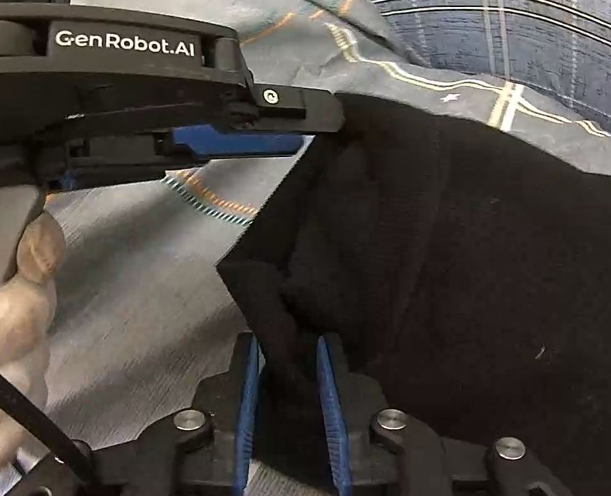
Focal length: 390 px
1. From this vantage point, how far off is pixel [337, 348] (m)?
Around 0.109 metres.
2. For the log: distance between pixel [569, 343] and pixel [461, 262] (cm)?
The distance is about 4.4 centimetres.
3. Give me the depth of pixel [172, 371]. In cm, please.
Looks like 16.9 centimetres.
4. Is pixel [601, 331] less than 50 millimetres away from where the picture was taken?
No
